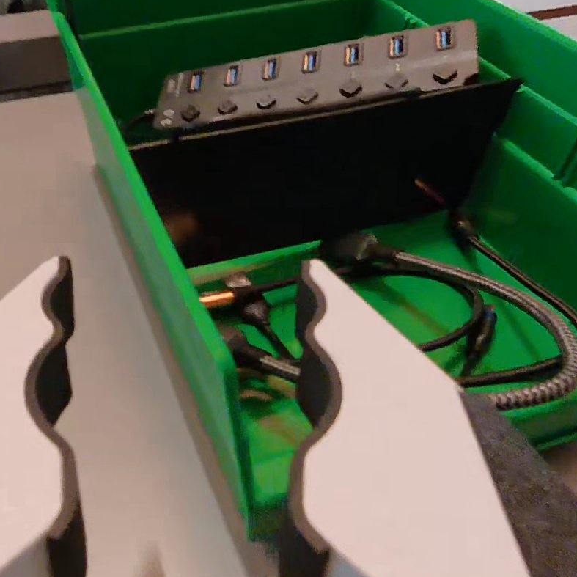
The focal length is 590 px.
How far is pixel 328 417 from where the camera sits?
92 mm

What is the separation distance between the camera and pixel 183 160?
0.844 ft

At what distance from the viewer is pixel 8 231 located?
12.76 inches

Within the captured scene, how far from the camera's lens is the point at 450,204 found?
35.5 cm

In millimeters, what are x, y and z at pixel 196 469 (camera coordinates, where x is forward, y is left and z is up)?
(230, 38, -73)

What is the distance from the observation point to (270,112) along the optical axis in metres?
0.30

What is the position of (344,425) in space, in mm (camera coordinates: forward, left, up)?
(88, -8, -20)

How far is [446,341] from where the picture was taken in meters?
0.27

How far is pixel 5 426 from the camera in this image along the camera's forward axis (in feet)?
0.26

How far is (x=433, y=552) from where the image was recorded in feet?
0.23

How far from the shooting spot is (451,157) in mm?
330
